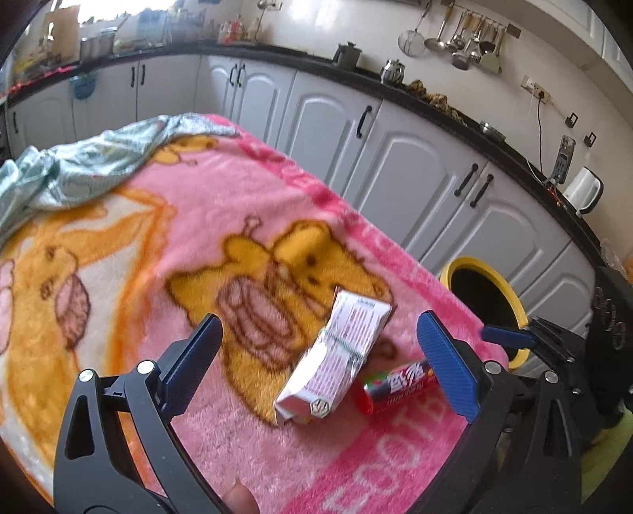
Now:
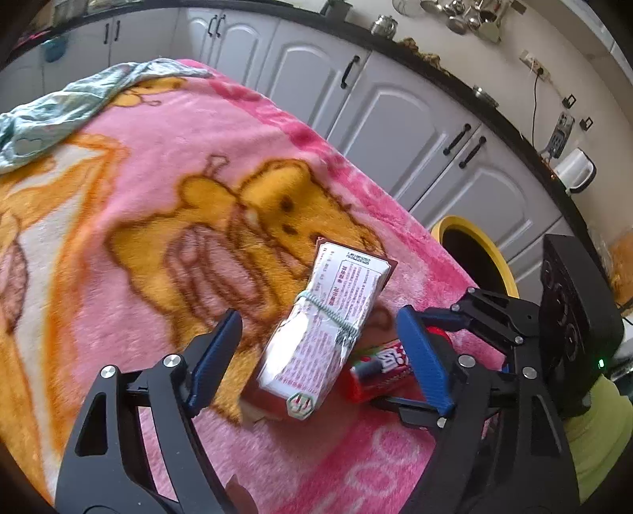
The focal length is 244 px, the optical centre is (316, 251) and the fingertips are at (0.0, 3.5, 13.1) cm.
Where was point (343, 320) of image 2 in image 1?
[353, 349]
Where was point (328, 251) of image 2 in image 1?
[343, 297]
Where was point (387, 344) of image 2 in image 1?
[394, 369]
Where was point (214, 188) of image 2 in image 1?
[252, 247]
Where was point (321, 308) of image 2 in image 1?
[337, 339]
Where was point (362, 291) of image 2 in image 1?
[368, 328]
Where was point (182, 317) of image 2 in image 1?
[231, 346]
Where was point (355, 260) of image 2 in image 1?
[364, 304]
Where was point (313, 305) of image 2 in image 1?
[331, 337]
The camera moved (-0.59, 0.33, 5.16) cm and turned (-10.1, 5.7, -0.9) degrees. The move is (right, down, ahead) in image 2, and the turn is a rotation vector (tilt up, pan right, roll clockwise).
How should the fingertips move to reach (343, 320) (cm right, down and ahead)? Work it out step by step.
Match in image 1: (353, 349)
Lens distortion: too large to triangulate
Estimated depth: about 13.2 cm
Right of the camera: about 1.5 cm
Down from the camera: about 3.9 cm
Offset = (right, down, depth) - fingertips = (1.5, 3.9, 13.2) - (0.0, 3.5, 13.1) = (1.5, 0.4, 0.1) cm
If I closed now, would that point be between the fingertips? yes
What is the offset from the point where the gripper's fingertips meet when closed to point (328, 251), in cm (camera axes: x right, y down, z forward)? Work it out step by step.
Match in image 1: (343, 297)
Lens distortion: small
Without the rotation = (343, 297) rotated by (10.1, -5.7, 0.9) degrees = (318, 254)
Shift in x = 318 - 328 = -10 px
Pixels from centre = 318 - 316 = 2 px
Depth = (focal length * move right - pixels from centre * move ahead) / shift = (244 * (-0.59) - 2 * 5.16) / (-10) = (-143.96 - 10.32) / (-10) = -154.28 / (-10) = 15.4 cm
Right of the camera = (x - centre x) * depth / focal length = (328 - 316) * 15.4 / 244 = 0.8 cm
Down from the camera = (y - centre y) * depth / focal length = (251 - 251) * 15.4 / 244 = 0.0 cm
Offset = (right, down, depth) - fingertips = (0.8, 0.0, 15.4) - (0.0, 3.5, 13.1) = (0.8, -3.5, 2.3) cm
If I closed now, would that point be between the fingertips? no
